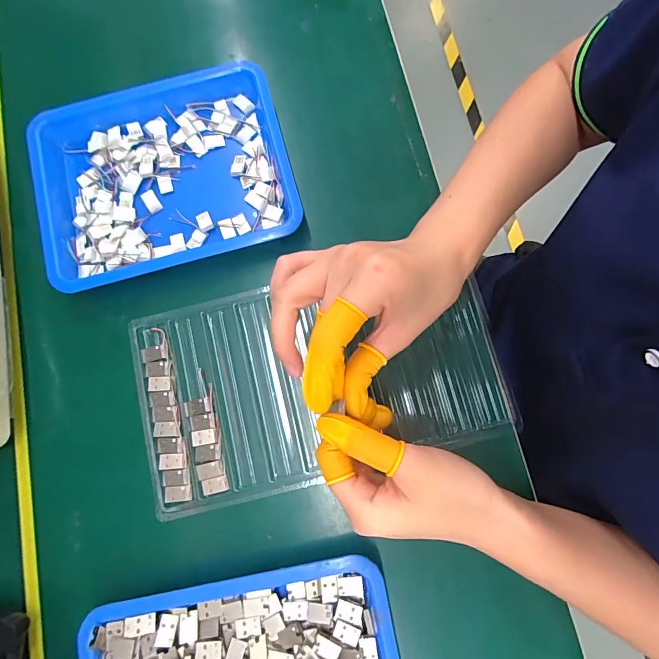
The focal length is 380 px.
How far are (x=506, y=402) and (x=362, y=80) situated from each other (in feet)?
1.051

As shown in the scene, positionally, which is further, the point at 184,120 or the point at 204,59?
the point at 204,59

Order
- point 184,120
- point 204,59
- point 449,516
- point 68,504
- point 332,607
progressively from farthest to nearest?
point 204,59 > point 184,120 > point 68,504 > point 332,607 > point 449,516

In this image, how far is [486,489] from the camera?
8.31 inches

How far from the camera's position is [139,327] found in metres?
0.327

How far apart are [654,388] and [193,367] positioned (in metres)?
0.304

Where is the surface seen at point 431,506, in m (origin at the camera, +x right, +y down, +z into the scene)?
(0.055, 0.095, 0.205)

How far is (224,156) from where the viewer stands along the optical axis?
1.166 feet

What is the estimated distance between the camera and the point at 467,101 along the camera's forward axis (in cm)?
121.4

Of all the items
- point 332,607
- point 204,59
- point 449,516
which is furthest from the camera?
point 204,59

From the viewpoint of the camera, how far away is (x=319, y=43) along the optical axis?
14.93 inches

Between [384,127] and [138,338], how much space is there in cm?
29.0

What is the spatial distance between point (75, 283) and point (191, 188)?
0.418 feet

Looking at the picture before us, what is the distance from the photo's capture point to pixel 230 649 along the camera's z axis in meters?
0.273

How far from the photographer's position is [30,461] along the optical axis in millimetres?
316

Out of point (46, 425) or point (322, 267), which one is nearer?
point (322, 267)

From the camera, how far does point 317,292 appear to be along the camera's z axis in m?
0.210

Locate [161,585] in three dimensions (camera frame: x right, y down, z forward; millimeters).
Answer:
(-121, 184, 276)

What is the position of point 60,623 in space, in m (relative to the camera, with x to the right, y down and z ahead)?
(-0.203, 0.222, 0.291)

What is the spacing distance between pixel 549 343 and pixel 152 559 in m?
0.332

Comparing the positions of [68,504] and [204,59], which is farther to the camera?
[204,59]

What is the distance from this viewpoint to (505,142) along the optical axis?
0.898ft

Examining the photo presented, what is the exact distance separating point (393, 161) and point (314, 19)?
174 mm
